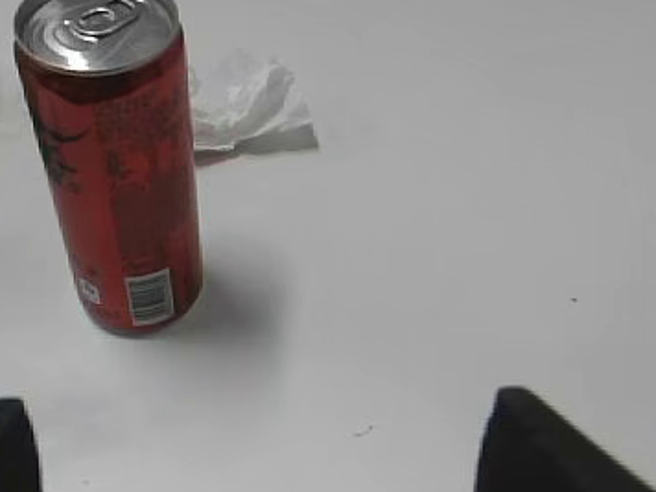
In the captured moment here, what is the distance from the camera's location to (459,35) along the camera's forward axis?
0.53 m

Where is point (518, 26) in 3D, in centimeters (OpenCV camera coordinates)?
(11.0, -12.7, 54.2)

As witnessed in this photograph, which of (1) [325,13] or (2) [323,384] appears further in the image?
(1) [325,13]

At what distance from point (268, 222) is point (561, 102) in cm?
18.0

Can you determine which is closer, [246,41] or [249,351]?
[249,351]

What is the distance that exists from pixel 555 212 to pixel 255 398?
7.01 inches

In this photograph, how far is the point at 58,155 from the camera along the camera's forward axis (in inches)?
11.90

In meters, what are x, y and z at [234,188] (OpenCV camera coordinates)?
(-0.046, -0.028, 0.444)

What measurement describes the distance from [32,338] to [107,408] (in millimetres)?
50

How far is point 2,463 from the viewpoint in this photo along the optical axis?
100 mm

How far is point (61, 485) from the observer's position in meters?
0.34

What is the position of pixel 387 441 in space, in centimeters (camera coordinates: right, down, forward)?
(2.4, 7.8, 36.0)

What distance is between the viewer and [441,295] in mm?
409

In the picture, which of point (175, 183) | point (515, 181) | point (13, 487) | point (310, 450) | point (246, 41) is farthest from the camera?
point (246, 41)

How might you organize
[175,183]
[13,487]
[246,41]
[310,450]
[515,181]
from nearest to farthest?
[13,487], [175,183], [310,450], [515,181], [246,41]

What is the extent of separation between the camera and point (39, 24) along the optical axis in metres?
0.29

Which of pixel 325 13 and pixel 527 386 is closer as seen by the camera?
pixel 527 386

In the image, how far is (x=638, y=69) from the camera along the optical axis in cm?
52.1

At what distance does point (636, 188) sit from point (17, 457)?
40.6cm

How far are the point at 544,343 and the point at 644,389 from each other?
0.04 meters

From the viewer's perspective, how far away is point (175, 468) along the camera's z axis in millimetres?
346

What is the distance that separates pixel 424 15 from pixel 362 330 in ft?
0.76

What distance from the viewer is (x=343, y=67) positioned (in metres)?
0.51
